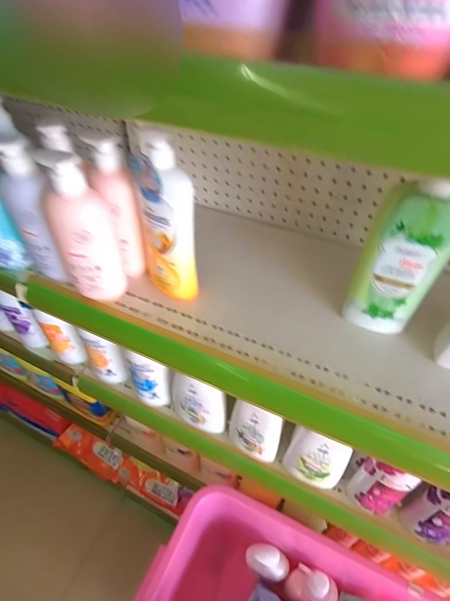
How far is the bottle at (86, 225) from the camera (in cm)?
42.6
